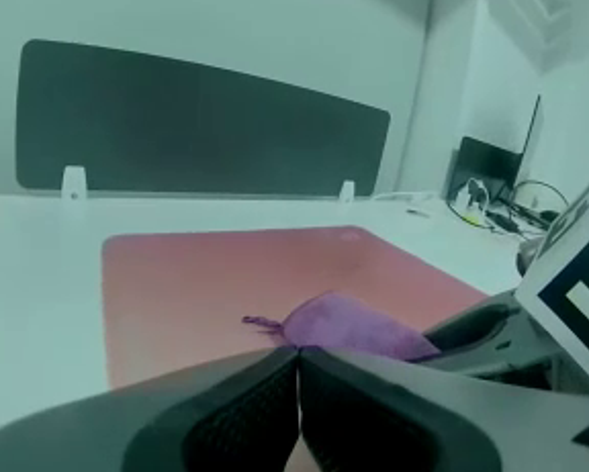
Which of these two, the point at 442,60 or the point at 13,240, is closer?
the point at 13,240

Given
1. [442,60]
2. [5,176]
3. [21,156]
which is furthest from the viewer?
[442,60]

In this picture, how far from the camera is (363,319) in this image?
235 mm

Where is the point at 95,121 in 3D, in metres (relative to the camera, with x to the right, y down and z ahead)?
(-0.317, -0.175, 0.417)

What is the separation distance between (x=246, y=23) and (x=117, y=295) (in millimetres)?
780

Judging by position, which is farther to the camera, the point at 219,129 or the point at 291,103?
the point at 291,103

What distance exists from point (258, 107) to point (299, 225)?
0.793 ft

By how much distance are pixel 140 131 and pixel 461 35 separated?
1177 millimetres

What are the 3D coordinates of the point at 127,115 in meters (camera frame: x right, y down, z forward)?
(-0.272, -0.191, 0.441)

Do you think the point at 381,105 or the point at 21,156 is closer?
the point at 21,156

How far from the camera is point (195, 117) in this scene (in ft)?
1.65

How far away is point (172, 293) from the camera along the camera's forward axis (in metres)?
0.28

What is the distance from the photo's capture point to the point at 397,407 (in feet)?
0.23

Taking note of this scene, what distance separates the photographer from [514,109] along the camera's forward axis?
1.31 meters

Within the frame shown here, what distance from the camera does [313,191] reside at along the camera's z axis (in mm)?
715

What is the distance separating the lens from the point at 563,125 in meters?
1.38

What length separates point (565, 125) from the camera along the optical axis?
1.37m

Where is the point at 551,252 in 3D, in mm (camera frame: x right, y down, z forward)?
(113, 10, 115)

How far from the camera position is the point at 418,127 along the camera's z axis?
1.16 meters

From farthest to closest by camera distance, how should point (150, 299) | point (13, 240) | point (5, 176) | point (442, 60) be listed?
point (442, 60)
point (5, 176)
point (13, 240)
point (150, 299)

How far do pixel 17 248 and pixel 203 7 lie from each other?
706mm

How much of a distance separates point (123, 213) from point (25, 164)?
0.596ft

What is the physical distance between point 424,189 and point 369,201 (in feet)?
1.52
